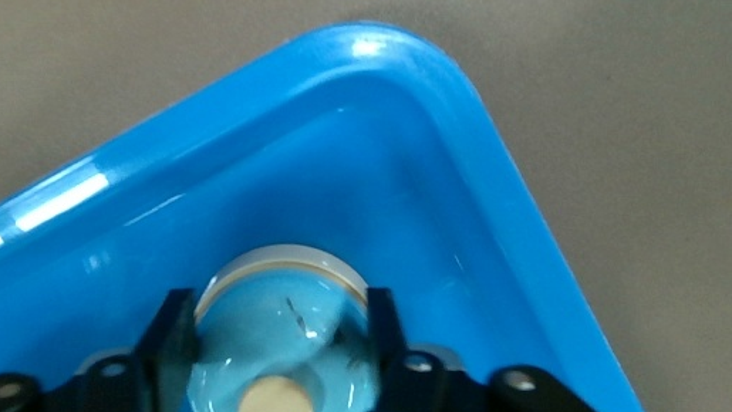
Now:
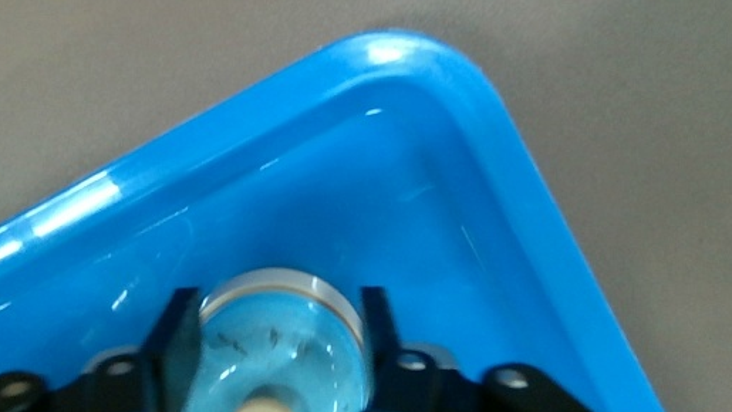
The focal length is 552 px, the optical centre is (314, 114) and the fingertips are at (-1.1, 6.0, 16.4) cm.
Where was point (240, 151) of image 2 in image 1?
[221, 142]
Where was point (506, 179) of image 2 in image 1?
[484, 179]
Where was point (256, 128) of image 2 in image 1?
[229, 122]
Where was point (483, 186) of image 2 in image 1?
[461, 186]
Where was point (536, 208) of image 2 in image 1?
[515, 208]
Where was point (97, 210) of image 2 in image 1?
[82, 200]
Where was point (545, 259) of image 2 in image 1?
[524, 260]
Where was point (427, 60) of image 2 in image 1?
[400, 53]
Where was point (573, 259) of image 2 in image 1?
[553, 260]
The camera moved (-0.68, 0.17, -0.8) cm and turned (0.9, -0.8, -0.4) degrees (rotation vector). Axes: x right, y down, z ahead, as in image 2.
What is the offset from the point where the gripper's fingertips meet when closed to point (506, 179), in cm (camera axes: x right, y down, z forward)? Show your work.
Same point in image 1: (484, 179)
Lens distortion: small
With the camera's turn undone = (484, 179) rotated by (-0.9, 0.8, 0.4) degrees = (492, 189)
Parallax in x = 492 - 506 = -14 px
Pixels from centre = 492 - 314 = 178 px
Depth = (focal length * move right - pixels from centre * move ahead) / parallax = (552 * (-0.68) - 178 * (-0.8)) / (-14) = (-375.36 - (-142.4)) / (-14) = -232.96 / (-14) = 16.6 cm
Right of the camera = (x - centre x) * depth / focal length = (506 - 314) * 16.6 / 552 = 5.8 cm
Down from the camera = (y - centre y) * depth / focal length = (179 - 114) * 16.6 / 552 = 2.0 cm
Offset = (right, down, depth) - fingertips = (5.8, 2.0, 16.6) - (-1.1, 6.0, 16.4) = (6.9, -4.0, 0.2) cm
Between the fingers? no
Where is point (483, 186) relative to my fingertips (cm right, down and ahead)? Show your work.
Same point in image 1: (461, 186)
Lens distortion: small, but the point shifts too little to triangulate reliably
Depth ≈ 16.4 cm
Right of the camera = (x - centre x) * depth / focal length = (483 - 314) * 16.4 / 552 = 5.0 cm
Down from the camera = (y - centre y) * depth / focal length = (186 - 114) * 16.4 / 552 = 2.1 cm
Offset = (right, down, depth) - fingertips = (5.0, 2.1, 16.4) - (-1.1, 6.0, 16.4) = (6.1, -3.9, 0.0) cm
Between the fingers? no
